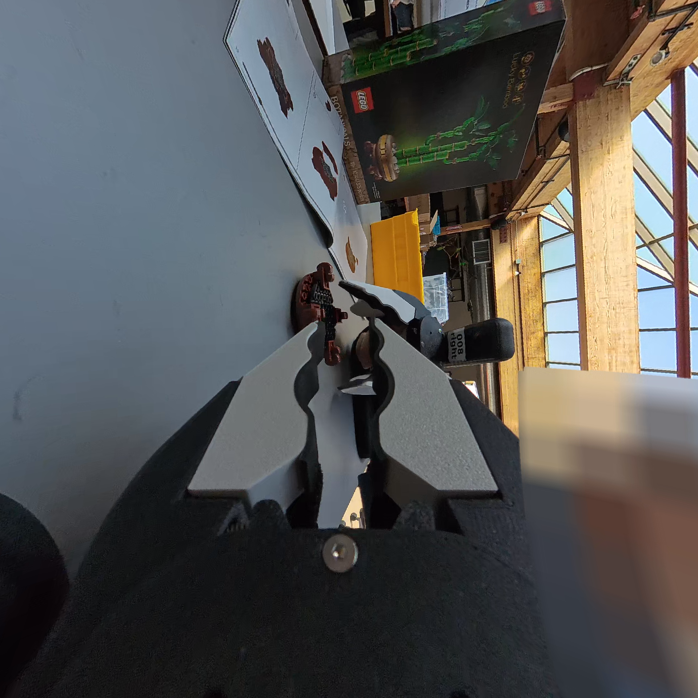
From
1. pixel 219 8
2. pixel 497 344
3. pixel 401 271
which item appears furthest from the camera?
pixel 401 271

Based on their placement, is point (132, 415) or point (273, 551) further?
point (132, 415)

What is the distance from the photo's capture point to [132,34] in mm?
121

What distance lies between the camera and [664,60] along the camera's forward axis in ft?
10.848

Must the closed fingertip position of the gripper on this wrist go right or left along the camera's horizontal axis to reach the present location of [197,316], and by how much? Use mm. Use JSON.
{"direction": "left", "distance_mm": 75}

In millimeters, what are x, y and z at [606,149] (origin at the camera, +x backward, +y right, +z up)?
(-3691, 3247, 2513)

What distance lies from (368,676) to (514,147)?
0.553 metres

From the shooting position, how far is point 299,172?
10.83 inches

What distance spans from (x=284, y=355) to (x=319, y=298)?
0.164m

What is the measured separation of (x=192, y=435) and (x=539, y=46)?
0.483 metres

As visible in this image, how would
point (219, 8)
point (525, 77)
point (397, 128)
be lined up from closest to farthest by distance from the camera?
point (219, 8)
point (525, 77)
point (397, 128)

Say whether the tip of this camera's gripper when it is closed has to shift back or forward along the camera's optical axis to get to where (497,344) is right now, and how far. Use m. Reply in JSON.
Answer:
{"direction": "forward", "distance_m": 0.144}

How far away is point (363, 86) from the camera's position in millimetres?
355

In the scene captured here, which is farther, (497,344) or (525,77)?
(525,77)

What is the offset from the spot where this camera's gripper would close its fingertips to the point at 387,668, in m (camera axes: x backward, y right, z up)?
(0.114, 0.006, -0.057)

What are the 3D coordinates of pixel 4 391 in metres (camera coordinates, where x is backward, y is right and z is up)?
(-0.078, -0.092, -0.011)

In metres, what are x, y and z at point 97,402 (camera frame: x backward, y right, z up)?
(-0.100, -0.086, -0.018)

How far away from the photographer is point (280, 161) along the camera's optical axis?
246 mm

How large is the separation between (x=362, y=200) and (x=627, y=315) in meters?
4.845

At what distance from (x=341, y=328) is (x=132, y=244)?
28.0 centimetres

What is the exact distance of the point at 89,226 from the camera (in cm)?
10.1

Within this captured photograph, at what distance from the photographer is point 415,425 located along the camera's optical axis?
79 mm

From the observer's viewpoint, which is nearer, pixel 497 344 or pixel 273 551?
pixel 273 551

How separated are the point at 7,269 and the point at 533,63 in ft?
1.595

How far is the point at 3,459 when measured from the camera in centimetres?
7.8

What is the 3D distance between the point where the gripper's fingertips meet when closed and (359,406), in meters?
0.284

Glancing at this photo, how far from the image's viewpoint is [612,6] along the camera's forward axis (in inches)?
139.17
